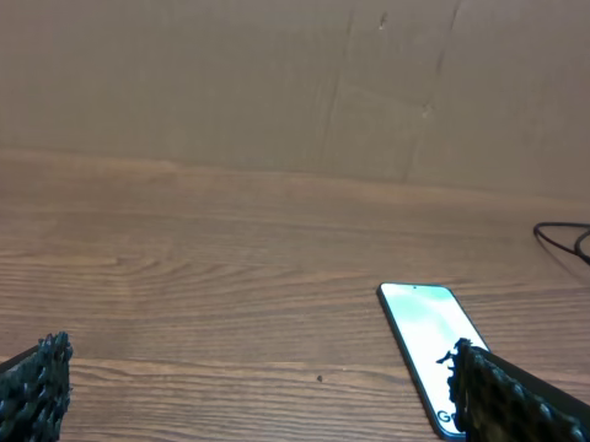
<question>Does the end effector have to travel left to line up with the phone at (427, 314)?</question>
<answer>no</answer>
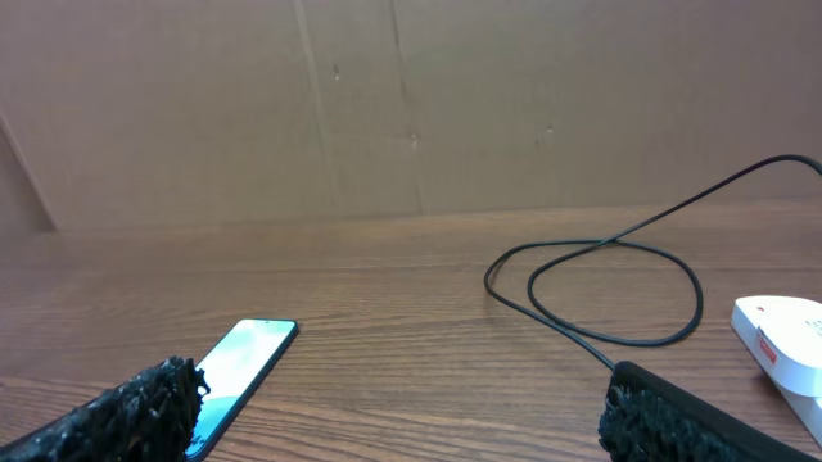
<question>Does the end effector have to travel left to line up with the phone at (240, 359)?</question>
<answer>yes</answer>
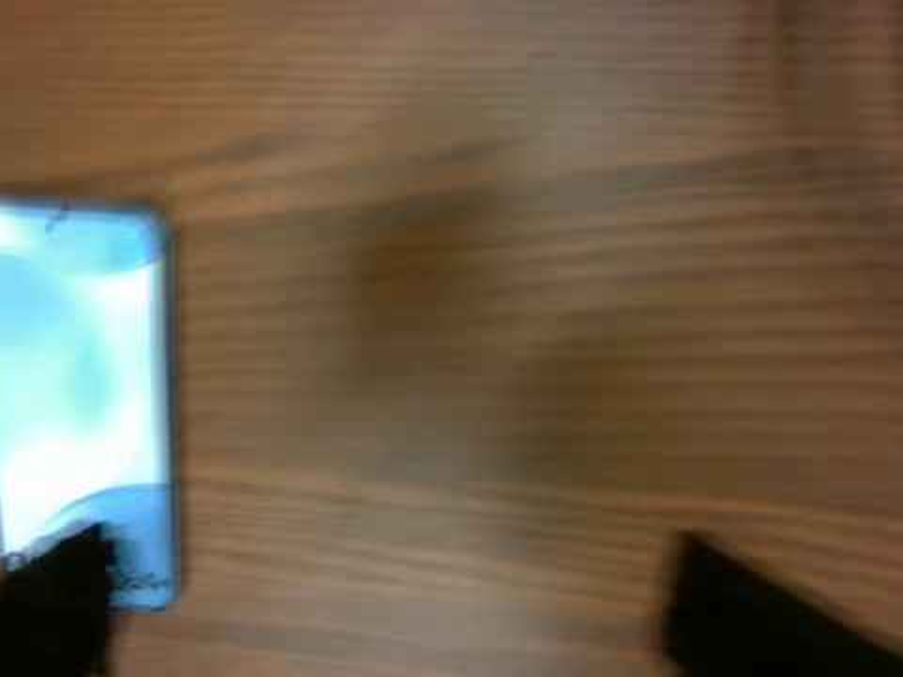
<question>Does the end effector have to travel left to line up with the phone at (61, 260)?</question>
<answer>yes</answer>
